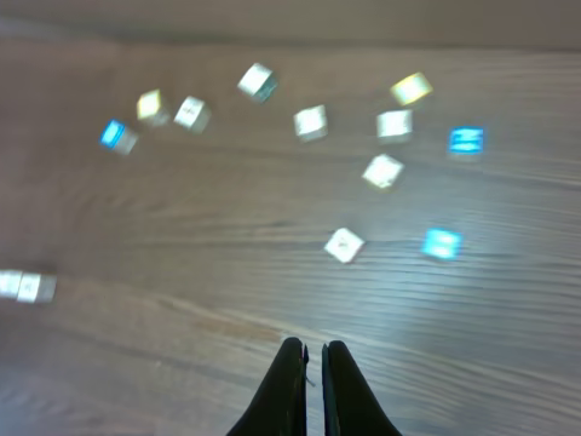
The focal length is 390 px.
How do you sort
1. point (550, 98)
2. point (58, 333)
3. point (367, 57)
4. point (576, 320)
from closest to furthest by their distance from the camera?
point (576, 320) < point (550, 98) < point (367, 57) < point (58, 333)

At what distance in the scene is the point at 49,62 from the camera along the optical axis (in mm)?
689

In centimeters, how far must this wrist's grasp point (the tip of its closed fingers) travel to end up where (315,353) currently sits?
37.9

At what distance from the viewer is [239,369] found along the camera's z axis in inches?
18.81

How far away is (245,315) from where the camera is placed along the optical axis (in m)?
0.489

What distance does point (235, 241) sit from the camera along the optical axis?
0.514m

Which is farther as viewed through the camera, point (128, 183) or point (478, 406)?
point (128, 183)

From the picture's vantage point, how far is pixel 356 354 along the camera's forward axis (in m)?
0.439

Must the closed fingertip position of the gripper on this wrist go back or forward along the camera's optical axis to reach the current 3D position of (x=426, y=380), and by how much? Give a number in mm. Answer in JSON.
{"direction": "forward", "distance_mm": 316}

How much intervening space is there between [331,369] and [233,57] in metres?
0.572

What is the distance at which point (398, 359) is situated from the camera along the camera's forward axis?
42.4 cm

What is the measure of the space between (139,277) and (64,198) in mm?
188

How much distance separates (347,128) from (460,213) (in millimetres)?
175

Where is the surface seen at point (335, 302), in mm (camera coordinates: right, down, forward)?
(54, 99, 458)

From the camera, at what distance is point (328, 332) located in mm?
454

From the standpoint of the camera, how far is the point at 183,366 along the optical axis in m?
0.500

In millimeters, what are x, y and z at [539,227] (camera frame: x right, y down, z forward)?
(272, 10, 406)

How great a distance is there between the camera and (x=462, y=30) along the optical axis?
45.0 cm

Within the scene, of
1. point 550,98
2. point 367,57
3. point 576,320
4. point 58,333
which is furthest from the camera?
point 58,333

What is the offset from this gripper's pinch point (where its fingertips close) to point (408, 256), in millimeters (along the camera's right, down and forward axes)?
(128, 10, 348)

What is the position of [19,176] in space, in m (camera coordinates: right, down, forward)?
(-0.423, -0.066, 0.652)

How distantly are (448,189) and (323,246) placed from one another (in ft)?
0.531

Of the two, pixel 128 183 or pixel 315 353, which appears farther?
pixel 128 183

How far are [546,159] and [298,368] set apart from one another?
454mm

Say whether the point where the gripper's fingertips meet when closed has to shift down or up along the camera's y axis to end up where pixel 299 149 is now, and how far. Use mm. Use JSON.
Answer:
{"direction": "up", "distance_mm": 124}

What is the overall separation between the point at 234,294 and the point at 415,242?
9.11 inches

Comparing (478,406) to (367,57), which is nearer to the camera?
(478,406)
